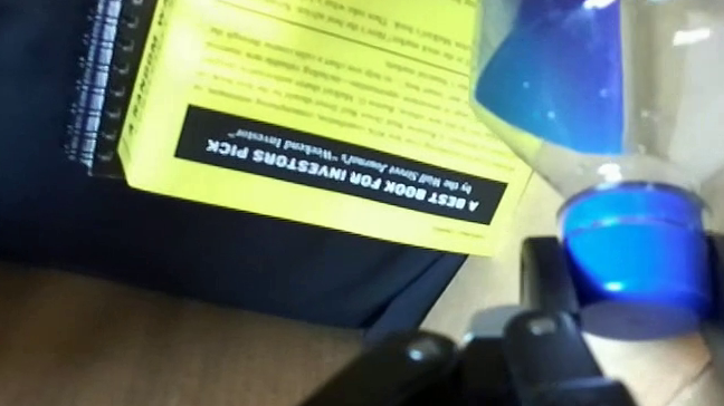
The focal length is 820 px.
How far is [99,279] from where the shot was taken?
0.39 metres

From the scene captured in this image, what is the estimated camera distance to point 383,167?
1.009 ft

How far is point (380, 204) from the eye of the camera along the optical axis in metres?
0.31

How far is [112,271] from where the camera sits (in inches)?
15.01

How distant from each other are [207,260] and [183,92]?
10.7 cm

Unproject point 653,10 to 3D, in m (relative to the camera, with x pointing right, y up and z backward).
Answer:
(0.057, 0.038, -0.154)

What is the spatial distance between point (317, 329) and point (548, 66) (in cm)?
26.5

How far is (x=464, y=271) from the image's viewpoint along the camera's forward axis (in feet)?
1.17

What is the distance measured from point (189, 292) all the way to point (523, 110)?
256 millimetres

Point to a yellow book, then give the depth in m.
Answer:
[318,54], 0.284 m

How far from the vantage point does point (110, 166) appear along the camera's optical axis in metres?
0.31

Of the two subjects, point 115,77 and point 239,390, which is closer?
point 115,77

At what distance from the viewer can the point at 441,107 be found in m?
0.30

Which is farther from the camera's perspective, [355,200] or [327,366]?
[327,366]

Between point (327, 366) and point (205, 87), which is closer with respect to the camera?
point (205, 87)

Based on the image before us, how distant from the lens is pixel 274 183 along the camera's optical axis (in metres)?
0.30

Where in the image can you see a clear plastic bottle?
(721, 42)

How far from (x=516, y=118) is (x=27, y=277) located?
0.28 meters

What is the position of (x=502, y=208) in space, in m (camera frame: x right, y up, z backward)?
(0.055, -0.002, -0.320)
